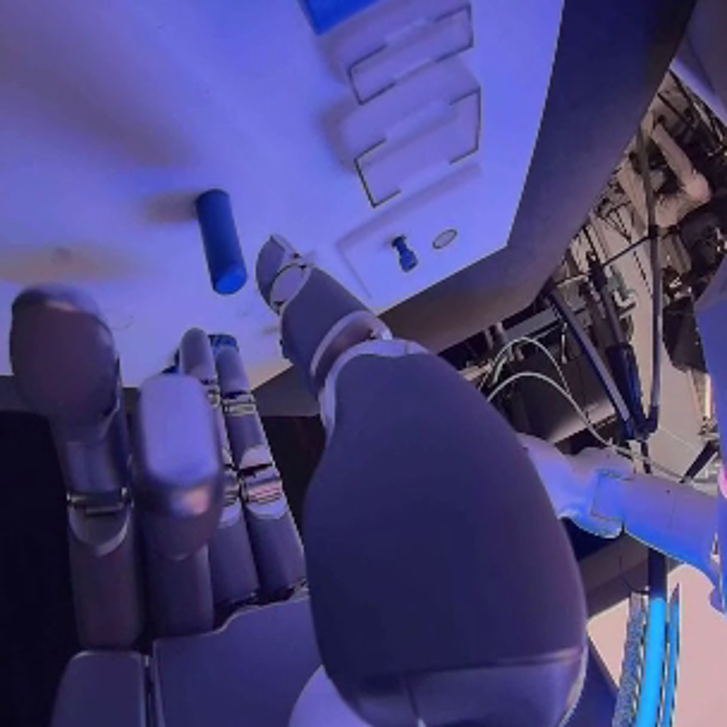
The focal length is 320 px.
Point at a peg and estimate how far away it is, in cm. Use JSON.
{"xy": [218, 240], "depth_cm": 12.7}
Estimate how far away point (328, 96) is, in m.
0.12
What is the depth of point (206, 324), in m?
0.25
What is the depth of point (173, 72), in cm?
8.3
